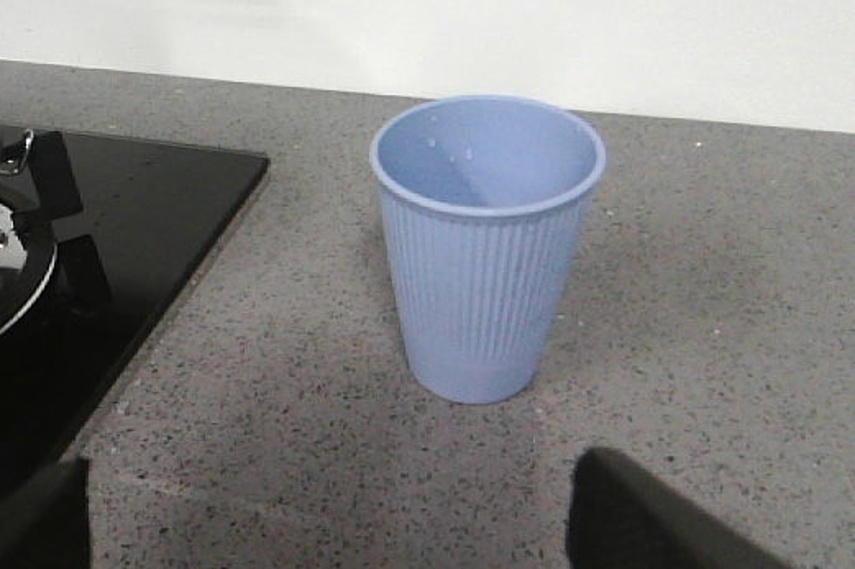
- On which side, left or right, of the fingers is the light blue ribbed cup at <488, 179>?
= right
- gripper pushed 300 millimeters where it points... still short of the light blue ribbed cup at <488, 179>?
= no
